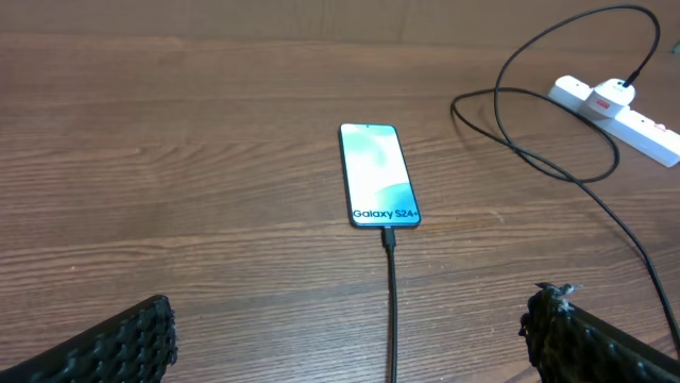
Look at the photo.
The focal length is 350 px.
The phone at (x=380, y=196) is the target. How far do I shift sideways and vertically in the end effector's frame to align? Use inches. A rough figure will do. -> Aligning the claw with the phone at (x=380, y=196) in the gripper's own frame takes 2in right and 4in down.
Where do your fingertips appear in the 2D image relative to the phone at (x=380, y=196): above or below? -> In the 2D image, the fingertips are below the phone at (x=380, y=196).
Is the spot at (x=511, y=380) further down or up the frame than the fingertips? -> In the frame, the spot at (x=511, y=380) appears further down.
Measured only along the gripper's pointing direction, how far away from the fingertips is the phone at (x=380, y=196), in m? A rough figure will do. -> The approach depth from the fingertips to the phone at (x=380, y=196) is about 0.27m.
